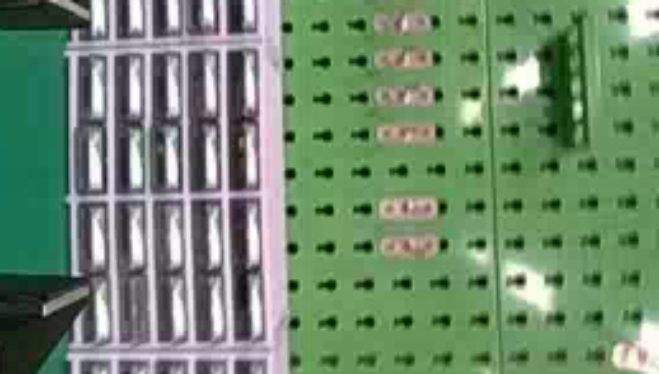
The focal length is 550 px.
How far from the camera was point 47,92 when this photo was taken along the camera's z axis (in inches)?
22.19

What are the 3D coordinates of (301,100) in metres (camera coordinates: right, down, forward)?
(-0.038, -0.118, 0.738)

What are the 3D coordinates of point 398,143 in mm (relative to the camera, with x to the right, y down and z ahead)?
(91, -59, 733)

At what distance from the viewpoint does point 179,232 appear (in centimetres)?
59.2

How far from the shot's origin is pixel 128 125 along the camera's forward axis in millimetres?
590

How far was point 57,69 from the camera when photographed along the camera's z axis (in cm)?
58.0

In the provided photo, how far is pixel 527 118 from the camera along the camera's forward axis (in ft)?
2.379

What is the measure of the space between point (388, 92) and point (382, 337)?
0.324m

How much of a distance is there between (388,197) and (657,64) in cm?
39.7

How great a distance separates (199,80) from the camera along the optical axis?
1.932 ft

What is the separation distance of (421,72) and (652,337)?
1.500 feet

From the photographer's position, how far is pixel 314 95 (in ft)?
2.417

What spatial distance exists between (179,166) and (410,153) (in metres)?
0.306

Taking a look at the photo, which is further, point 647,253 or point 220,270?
point 647,253

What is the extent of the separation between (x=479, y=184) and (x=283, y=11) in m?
0.352

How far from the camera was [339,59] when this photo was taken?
2.409 feet

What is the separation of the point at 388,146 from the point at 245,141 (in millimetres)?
225

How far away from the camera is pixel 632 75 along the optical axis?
71.7cm

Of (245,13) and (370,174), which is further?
(370,174)

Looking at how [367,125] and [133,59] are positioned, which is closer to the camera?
[133,59]

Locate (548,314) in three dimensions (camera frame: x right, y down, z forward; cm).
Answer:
(28.5, 16.5, 72.8)
